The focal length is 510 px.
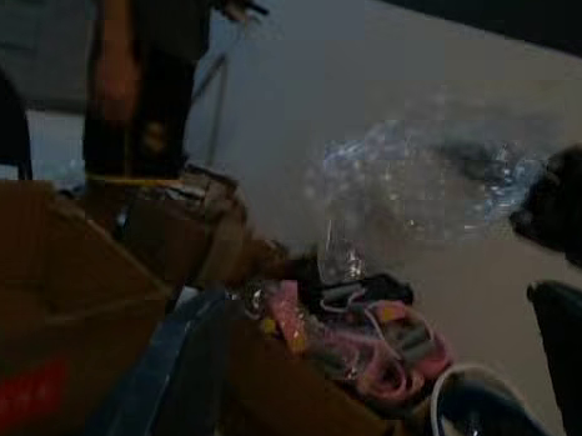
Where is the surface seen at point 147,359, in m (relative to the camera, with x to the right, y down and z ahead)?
(-0.021, 0.021, 0.079)

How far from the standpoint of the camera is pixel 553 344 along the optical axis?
95mm

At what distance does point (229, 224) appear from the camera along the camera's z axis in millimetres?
1173

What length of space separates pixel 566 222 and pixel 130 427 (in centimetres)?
27.8

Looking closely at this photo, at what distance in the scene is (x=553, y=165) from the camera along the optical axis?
11.02 inches

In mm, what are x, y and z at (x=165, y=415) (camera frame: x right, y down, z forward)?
(-17, 27, 71)

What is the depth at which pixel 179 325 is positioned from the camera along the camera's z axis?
0.09m

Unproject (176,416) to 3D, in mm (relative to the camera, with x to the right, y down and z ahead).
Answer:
(-16, 29, 75)

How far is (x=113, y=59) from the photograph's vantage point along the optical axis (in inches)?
37.87

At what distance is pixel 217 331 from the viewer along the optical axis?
97 millimetres

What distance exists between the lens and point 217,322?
0.10m

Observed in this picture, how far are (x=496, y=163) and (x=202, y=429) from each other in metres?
0.24

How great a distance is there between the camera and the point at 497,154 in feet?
0.91

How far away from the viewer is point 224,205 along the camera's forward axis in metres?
1.23
